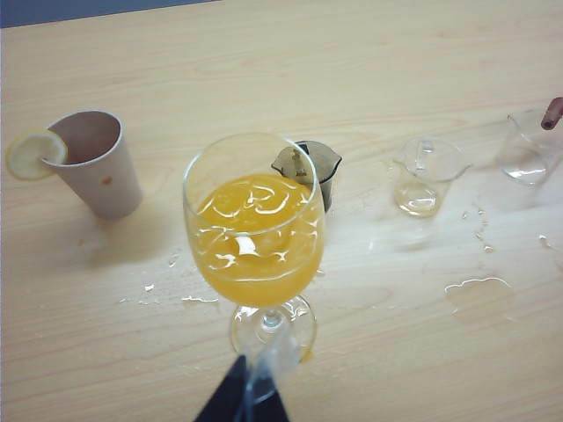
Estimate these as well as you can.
distance camera to the goblet at pixel (255, 229) - 216 millimetres
range the paper cup at pixel (91, 163) to the goblet at pixel (255, 229) - 208 millimetres
the spot at pixel (538, 100) to the spot at pixel (541, 323) straight line - 315 millimetres
the spot at pixel (373, 209) or the paper cup at pixel (91, 163) in front - the paper cup at pixel (91, 163)
estimated 3D distance, the spot at pixel (488, 187) to the spot at pixel (373, 209) - 131 millimetres
